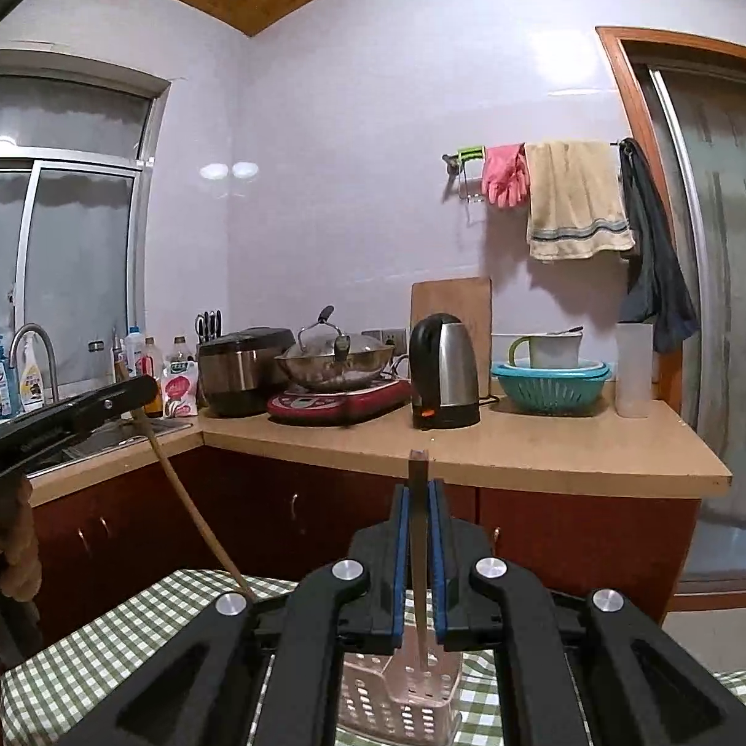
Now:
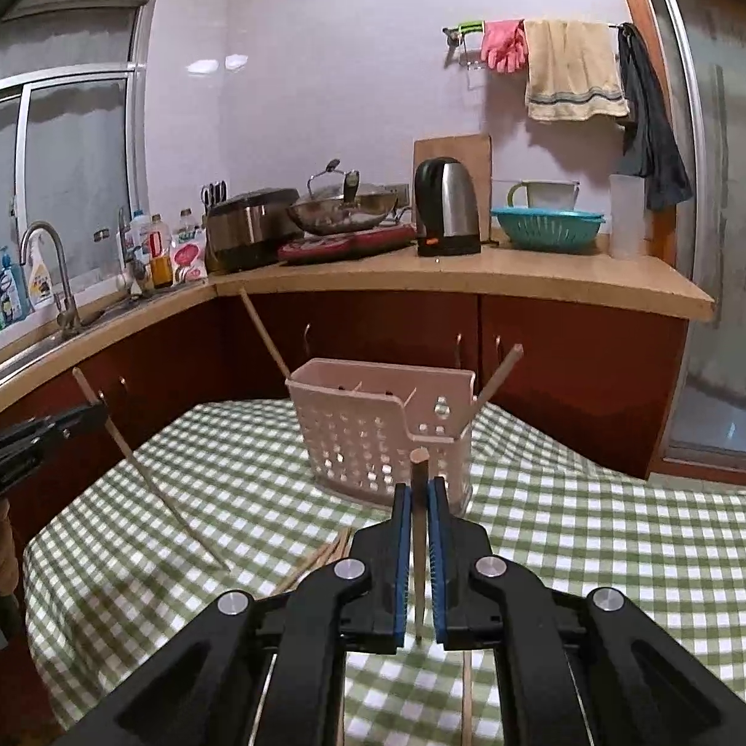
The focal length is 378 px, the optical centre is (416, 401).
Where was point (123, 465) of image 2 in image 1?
[100, 623]
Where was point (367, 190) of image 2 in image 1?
[360, 347]
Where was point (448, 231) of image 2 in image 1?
[445, 401]
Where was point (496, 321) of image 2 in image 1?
[494, 513]
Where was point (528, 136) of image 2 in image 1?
[530, 277]
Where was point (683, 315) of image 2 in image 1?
[696, 496]
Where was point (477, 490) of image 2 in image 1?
[467, 717]
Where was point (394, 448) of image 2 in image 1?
[375, 702]
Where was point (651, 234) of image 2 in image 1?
[657, 375]
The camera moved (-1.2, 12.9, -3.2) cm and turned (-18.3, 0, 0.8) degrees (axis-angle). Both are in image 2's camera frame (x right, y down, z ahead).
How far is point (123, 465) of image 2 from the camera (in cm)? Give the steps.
Same point in image 1: (100, 623)
Lens distortion: too large to triangulate
Depth by eye ≈ 49.2 cm
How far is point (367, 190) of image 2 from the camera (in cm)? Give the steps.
Same point in image 1: (360, 347)
Lens distortion: too large to triangulate
Depth by eye ≈ 84.3 cm
